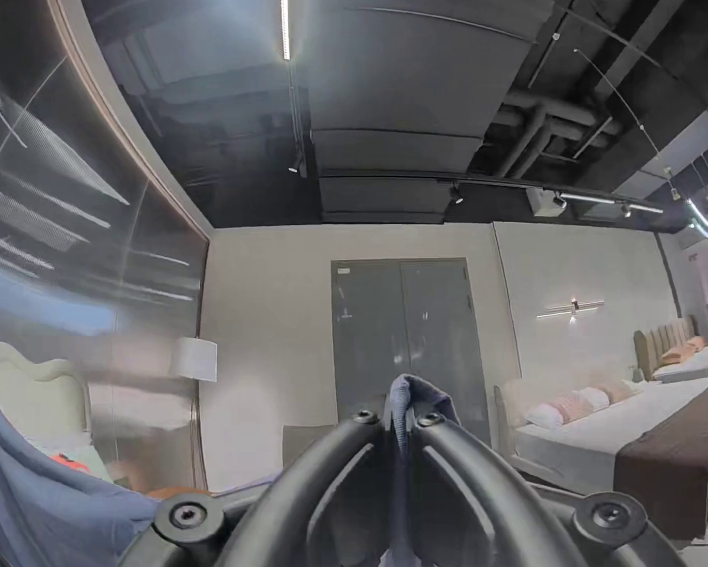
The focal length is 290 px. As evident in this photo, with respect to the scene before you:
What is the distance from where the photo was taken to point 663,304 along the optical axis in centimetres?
277.4

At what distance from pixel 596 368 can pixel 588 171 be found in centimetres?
269.8

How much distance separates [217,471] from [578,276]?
454.4cm

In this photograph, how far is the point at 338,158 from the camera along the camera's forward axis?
221.3 cm

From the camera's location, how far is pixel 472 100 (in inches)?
62.20

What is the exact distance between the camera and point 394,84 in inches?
59.67

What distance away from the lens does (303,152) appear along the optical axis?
6.425 feet

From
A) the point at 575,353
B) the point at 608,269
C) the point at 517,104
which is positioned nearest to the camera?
the point at 517,104

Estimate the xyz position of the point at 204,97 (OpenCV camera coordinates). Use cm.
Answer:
(-150.7, -170.4, 223.4)

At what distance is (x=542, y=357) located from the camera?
2.639m

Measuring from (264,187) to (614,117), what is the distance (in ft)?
14.598

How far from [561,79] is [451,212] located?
2.241m

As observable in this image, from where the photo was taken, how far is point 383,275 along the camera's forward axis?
9.718ft

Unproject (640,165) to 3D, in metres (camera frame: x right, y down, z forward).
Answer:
(3.204, -1.357, 2.045)

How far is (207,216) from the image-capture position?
318.5cm

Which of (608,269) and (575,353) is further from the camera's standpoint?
(608,269)

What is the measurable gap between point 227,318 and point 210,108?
6.776 ft

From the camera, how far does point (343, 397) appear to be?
2582 millimetres

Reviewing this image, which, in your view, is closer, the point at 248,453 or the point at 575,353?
the point at 248,453

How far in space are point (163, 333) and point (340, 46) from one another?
2.404 m

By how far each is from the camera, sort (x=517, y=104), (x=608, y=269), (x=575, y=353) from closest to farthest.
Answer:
(x=517, y=104) < (x=575, y=353) < (x=608, y=269)

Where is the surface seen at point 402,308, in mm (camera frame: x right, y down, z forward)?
(473, 246, 2856)

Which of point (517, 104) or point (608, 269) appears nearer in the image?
point (517, 104)
